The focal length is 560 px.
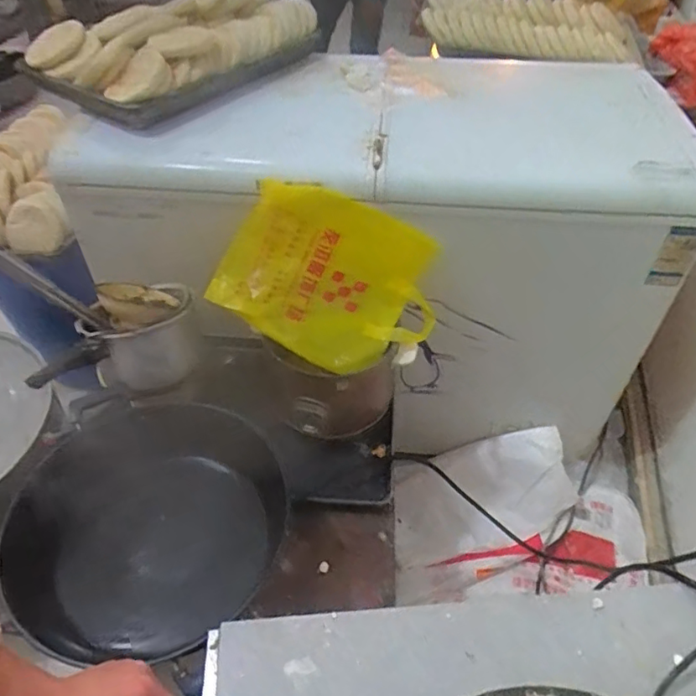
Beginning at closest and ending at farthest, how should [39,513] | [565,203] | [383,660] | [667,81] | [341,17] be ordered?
1. [383,660]
2. [39,513]
3. [565,203]
4. [667,81]
5. [341,17]

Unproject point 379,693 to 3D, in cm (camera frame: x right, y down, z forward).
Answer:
(2.9, 31.8, 52.1)

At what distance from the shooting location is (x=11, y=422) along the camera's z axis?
1065mm

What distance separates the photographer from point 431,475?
1489 millimetres

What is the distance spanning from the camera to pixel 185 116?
3.267ft

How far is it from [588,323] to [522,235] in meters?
0.29

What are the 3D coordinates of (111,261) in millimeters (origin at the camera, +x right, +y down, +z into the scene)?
(-499, -183, 1193)

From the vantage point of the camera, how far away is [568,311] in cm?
115.0

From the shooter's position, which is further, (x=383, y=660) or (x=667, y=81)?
(x=667, y=81)

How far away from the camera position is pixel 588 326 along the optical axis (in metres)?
1.17

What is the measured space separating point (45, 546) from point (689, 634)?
0.77m

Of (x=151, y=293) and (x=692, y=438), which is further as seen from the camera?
(x=692, y=438)

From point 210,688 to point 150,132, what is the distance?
2.872ft

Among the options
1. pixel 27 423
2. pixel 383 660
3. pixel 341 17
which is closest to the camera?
pixel 383 660

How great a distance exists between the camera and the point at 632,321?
3.751 ft

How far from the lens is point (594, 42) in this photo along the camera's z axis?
130.3 centimetres

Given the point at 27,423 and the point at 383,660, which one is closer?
the point at 383,660

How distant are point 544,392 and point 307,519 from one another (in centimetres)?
65.8

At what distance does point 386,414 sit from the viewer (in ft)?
3.62

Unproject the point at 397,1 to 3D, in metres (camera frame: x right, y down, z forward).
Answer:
(0.187, -1.320, 2.150)

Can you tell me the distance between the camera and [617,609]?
57.1 centimetres

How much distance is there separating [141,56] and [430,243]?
1.806 feet

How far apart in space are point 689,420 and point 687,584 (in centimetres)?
95.3
